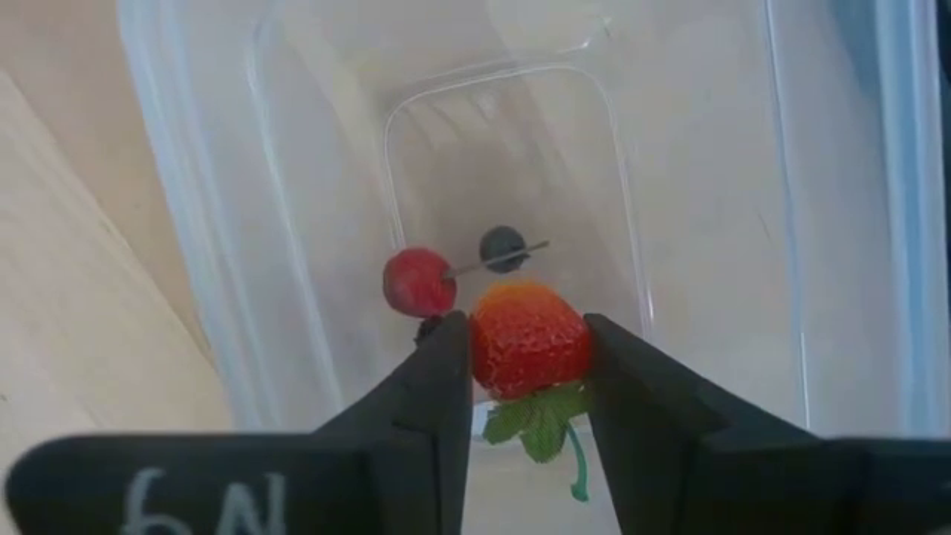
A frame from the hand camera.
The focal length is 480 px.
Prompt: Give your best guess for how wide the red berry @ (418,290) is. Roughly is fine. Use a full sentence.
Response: The real-world width of the red berry @ (418,290) is close to 23 mm.

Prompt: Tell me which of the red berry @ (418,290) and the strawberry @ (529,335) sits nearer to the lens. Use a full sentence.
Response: From the camera's viewpoint, the closer of the red berry @ (418,290) and the strawberry @ (529,335) is the strawberry.

